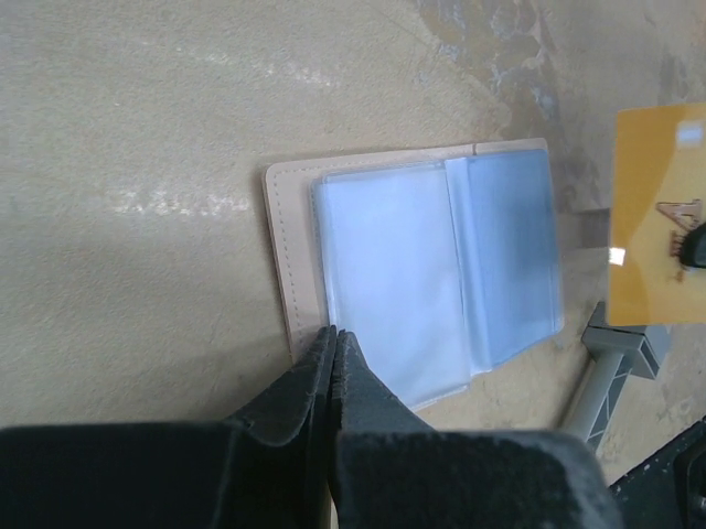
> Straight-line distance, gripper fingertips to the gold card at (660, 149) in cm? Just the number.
13.9
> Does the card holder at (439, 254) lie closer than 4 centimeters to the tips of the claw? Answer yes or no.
no
